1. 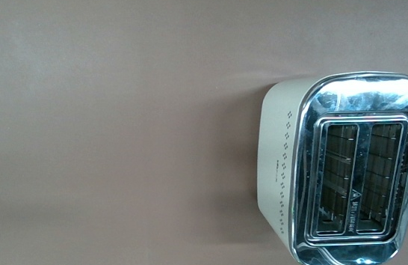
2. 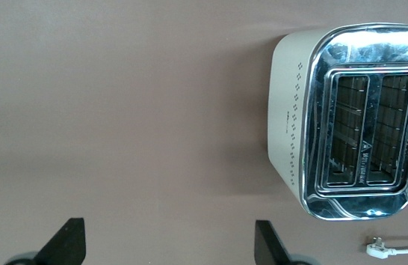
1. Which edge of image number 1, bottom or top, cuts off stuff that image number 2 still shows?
Bottom.
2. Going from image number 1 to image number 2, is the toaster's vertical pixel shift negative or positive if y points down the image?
Negative.
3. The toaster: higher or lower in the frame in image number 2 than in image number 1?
Higher.
